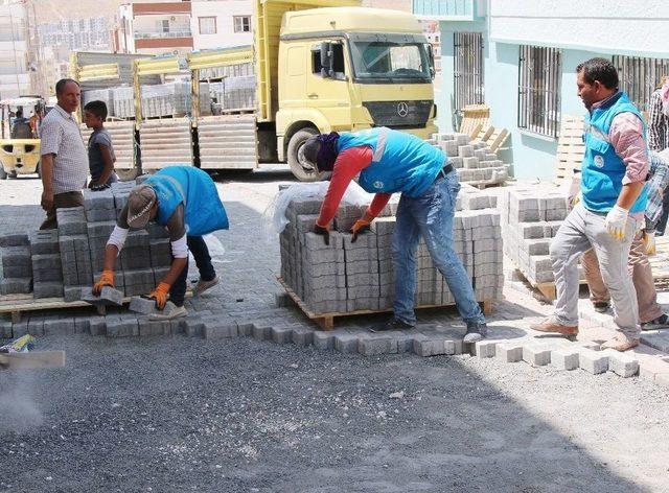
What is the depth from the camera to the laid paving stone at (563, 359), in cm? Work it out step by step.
Edges: (550, 359), (578, 359)
Physical span across the line of sight ~ 19.6 cm
Span in pixels = 578 - 550 = 28 px
Focal length ~ 950 px
Depth = focal length * physical span / span in pixels = 950 * 19.6 / 28 = 665.0 cm
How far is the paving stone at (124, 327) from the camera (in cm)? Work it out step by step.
Edges: (105, 328), (138, 326)
Physical span across the line of sight ~ 26.3 cm
Span in pixels = sqrt((138 - 105)**2 + (328 - 326)**2) = 33 px
Depth = focal length * physical span / span in pixels = 950 * 26.3 / 33 = 757.1 cm
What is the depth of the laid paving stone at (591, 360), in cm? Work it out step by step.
Edges: (578, 362), (608, 362)
Physical span across the line of sight ~ 20.1 cm
Span in pixels = 608 - 578 = 30 px
Depth = focal length * physical span / span in pixels = 950 * 20.1 / 30 = 636.5 cm
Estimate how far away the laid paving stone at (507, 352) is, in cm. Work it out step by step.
Edges: (495, 352), (522, 352)
Physical span across the line of sight ~ 19.1 cm
Span in pixels = 522 - 495 = 27 px
Depth = focal length * physical span / span in pixels = 950 * 19.1 / 27 = 672.0 cm
